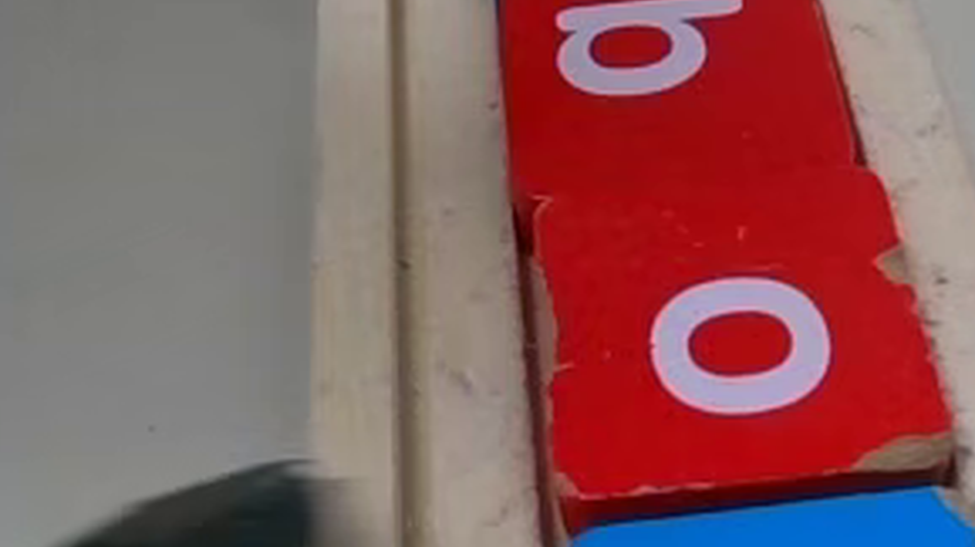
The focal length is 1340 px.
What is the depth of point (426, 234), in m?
0.122
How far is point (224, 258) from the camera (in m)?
0.126
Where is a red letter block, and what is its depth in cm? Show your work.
Location: (740, 356)
Edges: (544, 366), (915, 314)
Span in the image = √((915 − 544)² + (366 − 314)²) = 375 px
Real span ≈ 3.0 cm
Distance from the camera = focal length × real span / span in the image = 1340 × 3.0 / 375 = 10.7 cm
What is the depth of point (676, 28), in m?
0.127
